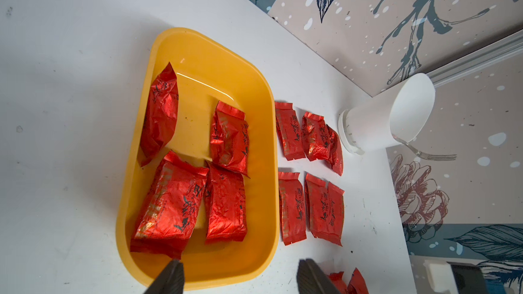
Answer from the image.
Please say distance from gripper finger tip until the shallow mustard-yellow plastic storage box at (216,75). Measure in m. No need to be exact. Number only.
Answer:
0.25
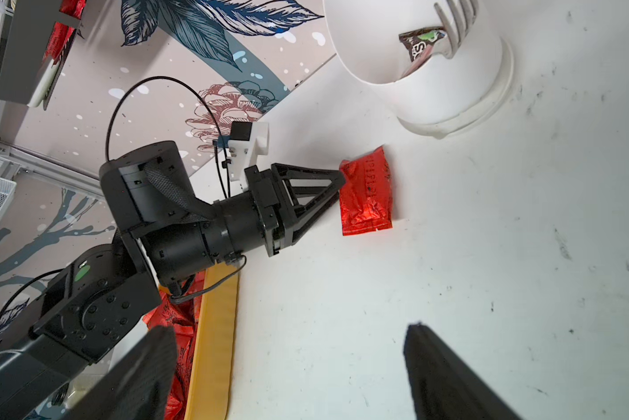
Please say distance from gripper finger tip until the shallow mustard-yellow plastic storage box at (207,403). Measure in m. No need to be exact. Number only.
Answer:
0.35
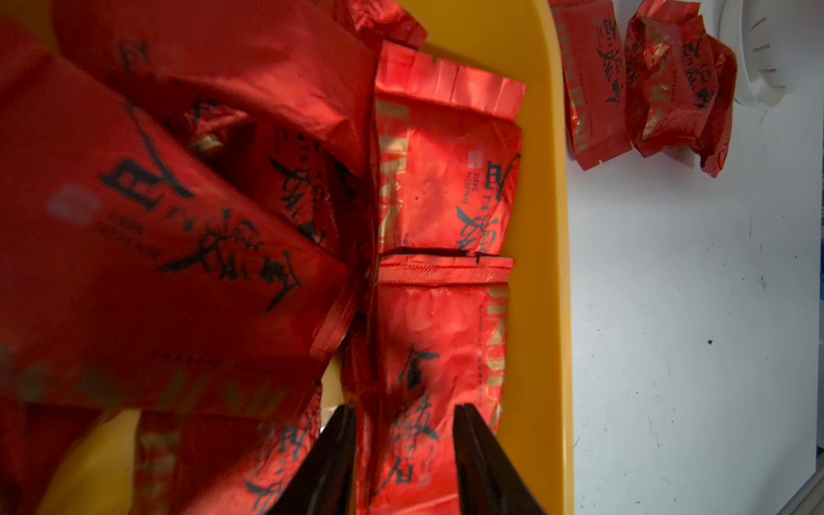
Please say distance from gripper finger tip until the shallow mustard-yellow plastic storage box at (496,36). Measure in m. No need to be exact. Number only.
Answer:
0.13
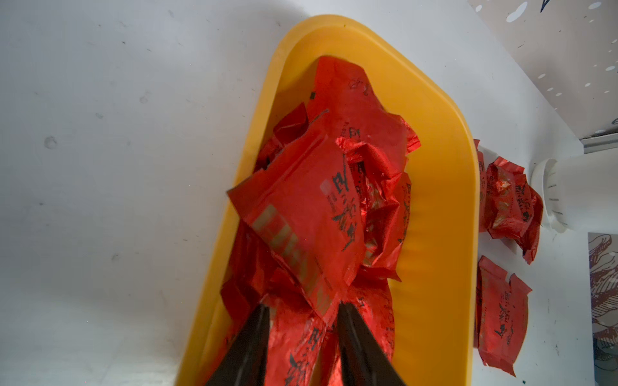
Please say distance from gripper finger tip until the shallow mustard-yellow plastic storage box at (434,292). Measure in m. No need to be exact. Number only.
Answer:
0.11
